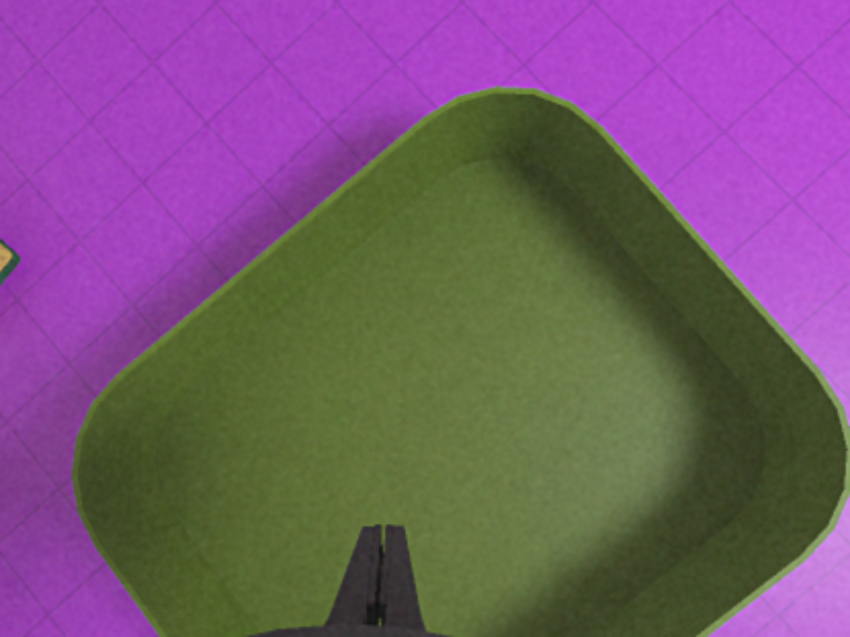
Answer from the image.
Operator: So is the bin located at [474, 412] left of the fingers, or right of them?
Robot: right
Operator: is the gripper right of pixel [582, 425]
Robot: No.
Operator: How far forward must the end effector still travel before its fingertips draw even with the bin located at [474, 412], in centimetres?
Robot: 15.1
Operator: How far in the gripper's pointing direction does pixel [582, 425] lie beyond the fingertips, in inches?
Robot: 5.7
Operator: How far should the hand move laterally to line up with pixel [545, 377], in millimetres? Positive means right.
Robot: +72
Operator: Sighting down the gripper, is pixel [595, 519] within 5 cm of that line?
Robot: No.
